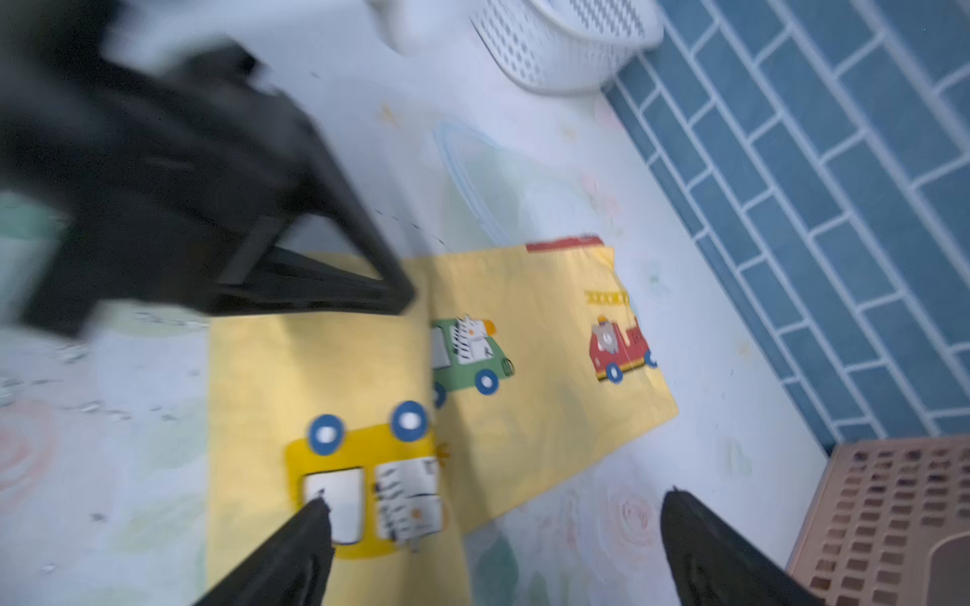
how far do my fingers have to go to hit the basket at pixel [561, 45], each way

7.5 centimeters right, 16.2 centimeters up, 37.7 centimeters forward

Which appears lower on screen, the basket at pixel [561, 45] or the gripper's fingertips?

the gripper's fingertips

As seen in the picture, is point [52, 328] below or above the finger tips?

above

